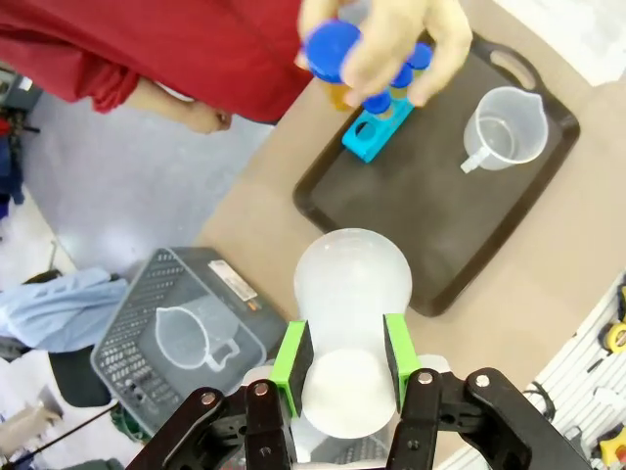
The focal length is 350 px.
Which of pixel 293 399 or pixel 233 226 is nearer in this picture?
pixel 293 399

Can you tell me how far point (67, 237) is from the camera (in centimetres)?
184.8

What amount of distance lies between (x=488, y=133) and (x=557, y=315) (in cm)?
30.7

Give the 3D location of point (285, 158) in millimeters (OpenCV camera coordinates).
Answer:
(-48, -130, 549)

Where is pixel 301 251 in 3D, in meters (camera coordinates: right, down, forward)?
(-0.022, 0.016, 0.555)

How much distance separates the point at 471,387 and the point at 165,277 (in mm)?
548

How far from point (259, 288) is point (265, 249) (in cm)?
6.6

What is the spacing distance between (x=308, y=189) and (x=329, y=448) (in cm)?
45.2

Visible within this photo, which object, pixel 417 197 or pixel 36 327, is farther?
pixel 36 327

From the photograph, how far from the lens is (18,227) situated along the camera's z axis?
200.7 cm

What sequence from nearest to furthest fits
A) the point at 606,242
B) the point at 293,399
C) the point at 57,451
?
1. the point at 293,399
2. the point at 606,242
3. the point at 57,451

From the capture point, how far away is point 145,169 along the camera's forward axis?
1.671m

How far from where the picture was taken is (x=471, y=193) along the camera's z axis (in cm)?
48.5

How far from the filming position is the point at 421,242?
1.670ft

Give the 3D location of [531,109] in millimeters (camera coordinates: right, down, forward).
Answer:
(272, -166, 369)

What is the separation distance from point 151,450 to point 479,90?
566 millimetres

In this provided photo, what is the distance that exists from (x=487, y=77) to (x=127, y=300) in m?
0.658

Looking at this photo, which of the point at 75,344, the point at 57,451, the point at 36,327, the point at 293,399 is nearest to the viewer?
the point at 293,399

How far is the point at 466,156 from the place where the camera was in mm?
483

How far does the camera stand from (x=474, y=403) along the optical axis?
89 mm

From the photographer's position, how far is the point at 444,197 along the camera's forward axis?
495 millimetres

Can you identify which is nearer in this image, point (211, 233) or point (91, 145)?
point (211, 233)

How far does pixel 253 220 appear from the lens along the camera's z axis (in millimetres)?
569
